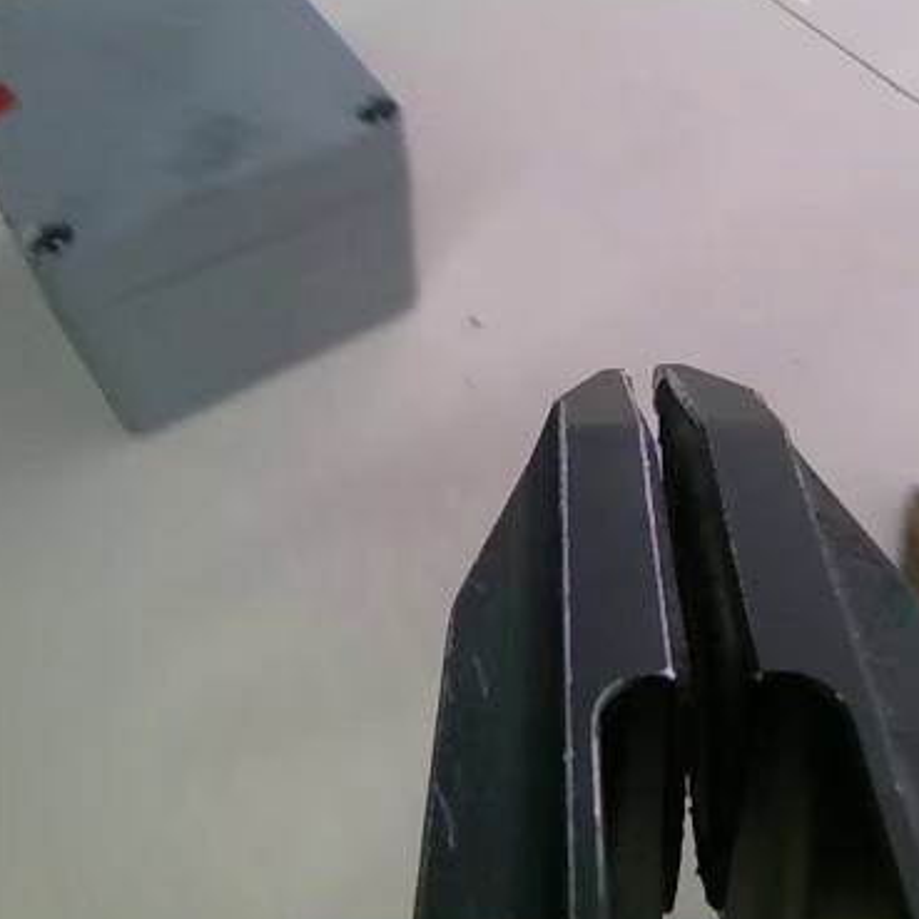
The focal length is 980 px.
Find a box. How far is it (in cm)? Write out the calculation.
Location: (185, 148)
Edges: (16, 236), (363, 67)
Size in pixels = sqrt((363 - 16)**2 + (236 - 67)**2) = 386 px
True size ~ 7.1 cm
Depth = focal length * true size / size in pixels = 980 * 7.1 / 386 = 18.0 cm
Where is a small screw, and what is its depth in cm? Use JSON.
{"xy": [377, 110], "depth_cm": 18.9}
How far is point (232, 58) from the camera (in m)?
0.20
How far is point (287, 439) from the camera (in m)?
0.21
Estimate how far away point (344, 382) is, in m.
0.22
